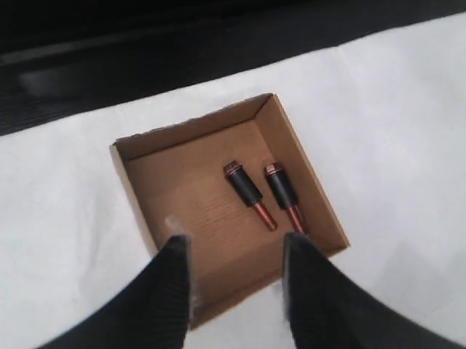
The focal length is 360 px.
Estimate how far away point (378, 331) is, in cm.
6.4
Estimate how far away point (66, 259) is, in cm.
28.8
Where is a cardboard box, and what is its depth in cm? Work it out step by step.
Pixel: (169, 166)
Endpoints: (188, 120), (268, 284)
Apparent size = √((268 − 188)² + (284 − 120)²) = 182 px
Physical size ≈ 15.0 cm
Distance = focal length × physical size / apparent size = 360 × 15.0 / 182 = 29.7 cm
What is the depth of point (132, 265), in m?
0.30
